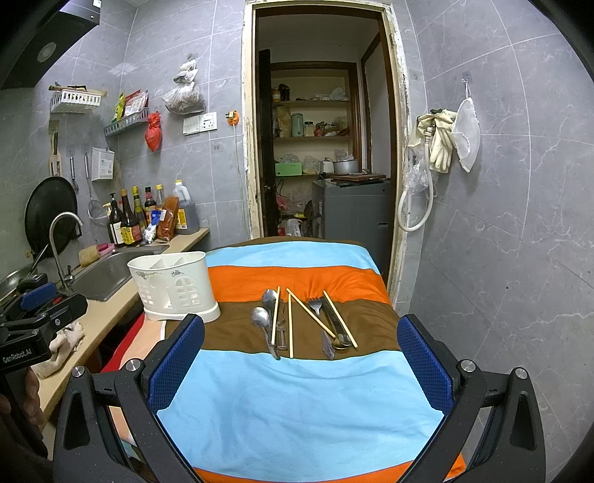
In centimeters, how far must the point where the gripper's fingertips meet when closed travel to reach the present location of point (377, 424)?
20.2

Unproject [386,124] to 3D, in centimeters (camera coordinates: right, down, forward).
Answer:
(64.2, -92.6, 140.6)

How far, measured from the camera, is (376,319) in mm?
395

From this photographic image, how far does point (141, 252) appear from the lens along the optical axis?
79.7 centimetres

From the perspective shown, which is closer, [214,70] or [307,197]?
[214,70]

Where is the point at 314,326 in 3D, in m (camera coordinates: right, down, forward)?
(0.028, 0.133, 0.388)

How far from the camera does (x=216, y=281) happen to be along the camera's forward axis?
1.766ft

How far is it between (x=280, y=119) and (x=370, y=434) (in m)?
2.318

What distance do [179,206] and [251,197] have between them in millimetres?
331

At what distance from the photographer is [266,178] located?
1732mm

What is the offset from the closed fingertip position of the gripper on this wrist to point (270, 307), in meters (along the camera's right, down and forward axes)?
(-0.058, 0.076, 0.311)

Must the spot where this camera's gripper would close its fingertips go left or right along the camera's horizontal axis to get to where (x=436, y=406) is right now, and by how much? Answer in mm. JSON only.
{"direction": "right", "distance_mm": 50}

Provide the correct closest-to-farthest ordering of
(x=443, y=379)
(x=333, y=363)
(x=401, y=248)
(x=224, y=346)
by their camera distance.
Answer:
(x=443, y=379), (x=333, y=363), (x=224, y=346), (x=401, y=248)

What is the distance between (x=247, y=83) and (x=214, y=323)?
96.6 centimetres

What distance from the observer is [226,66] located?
74.9 centimetres

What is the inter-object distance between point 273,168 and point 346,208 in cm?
78.1

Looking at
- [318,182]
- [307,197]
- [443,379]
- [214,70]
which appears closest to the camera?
[443,379]

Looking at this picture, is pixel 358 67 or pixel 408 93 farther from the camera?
pixel 358 67

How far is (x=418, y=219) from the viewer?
38.50 inches

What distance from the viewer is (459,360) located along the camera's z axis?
2.185 feet

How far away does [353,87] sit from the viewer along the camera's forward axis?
1753 mm

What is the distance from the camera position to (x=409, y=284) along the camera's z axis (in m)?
1.144

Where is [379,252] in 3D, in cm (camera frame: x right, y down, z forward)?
(55.4, 0.9, 150.2)

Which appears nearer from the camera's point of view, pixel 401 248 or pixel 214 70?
pixel 214 70

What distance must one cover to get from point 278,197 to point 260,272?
60.93 inches

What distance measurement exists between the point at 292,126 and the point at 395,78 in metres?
1.386

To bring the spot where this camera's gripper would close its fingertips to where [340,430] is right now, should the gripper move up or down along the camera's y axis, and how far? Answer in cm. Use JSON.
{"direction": "down", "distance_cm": 16.7}
